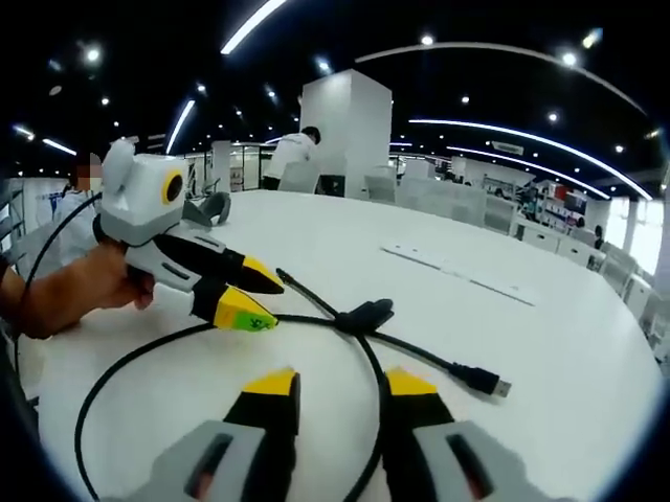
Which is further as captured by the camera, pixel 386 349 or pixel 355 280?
pixel 355 280

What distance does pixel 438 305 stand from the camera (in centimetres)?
22.5

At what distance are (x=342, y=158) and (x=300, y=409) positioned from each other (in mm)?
2770

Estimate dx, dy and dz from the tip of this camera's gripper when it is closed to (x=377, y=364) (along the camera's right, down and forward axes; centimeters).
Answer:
(1.6, 1.2, 1.0)

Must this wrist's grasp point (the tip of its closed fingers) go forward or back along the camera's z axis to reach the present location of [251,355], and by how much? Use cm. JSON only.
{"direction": "forward", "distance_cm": 2.2}

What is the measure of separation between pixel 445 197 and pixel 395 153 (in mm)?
5377

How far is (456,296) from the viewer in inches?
9.61

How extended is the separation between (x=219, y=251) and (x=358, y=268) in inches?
7.50

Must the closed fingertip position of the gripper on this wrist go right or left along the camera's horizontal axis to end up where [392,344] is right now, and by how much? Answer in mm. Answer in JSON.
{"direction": "right", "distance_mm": 34}

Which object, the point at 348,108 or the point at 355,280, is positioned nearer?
the point at 355,280

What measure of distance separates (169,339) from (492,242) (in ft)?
2.34

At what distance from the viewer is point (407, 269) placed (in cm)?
31.5

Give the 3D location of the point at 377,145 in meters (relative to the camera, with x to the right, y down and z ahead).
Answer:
(0.569, -1.690, 2.735)

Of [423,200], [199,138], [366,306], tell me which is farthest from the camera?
[199,138]

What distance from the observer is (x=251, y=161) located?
5.48 meters

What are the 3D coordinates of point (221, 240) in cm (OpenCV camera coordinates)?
(-23.6, -5.3, 40.5)

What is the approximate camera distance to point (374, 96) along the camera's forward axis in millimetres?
2360

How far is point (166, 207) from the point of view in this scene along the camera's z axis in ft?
0.43

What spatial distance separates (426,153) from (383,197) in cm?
436.3

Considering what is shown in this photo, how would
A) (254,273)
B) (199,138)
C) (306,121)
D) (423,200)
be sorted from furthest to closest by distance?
(199,138) > (306,121) > (423,200) > (254,273)

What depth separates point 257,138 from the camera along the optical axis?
5.29 m

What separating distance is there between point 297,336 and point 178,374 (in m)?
0.10

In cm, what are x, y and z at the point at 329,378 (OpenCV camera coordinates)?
(-0.5, 7.7, 13.7)

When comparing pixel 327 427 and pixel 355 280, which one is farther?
pixel 355 280

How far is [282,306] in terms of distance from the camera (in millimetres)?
213

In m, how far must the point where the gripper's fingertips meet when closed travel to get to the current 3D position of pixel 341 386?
0.03

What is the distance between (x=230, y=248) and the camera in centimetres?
36.3
